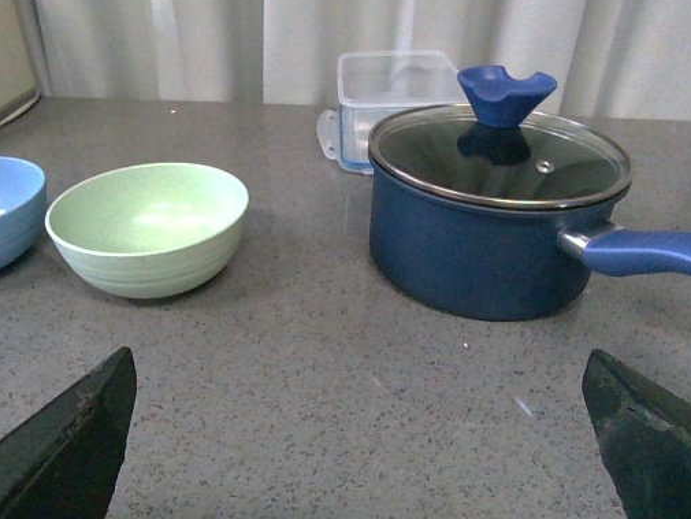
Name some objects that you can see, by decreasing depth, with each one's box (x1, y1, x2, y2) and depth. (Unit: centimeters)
- clear plastic container: [317, 51, 467, 174]; 72.7 cm
- light green bowl: [45, 163, 249, 299]; 42.7 cm

